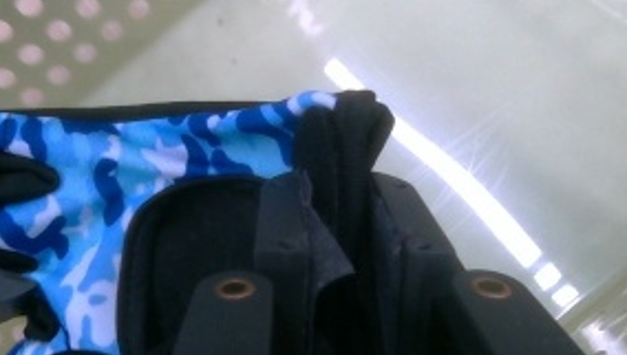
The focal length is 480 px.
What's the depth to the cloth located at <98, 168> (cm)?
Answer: 9.7
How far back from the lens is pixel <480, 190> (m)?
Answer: 0.167
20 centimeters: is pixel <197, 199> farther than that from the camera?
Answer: Nope
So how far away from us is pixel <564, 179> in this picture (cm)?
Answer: 16.2
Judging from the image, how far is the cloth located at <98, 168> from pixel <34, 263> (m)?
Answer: 0.023
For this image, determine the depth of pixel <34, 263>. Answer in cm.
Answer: 9.4
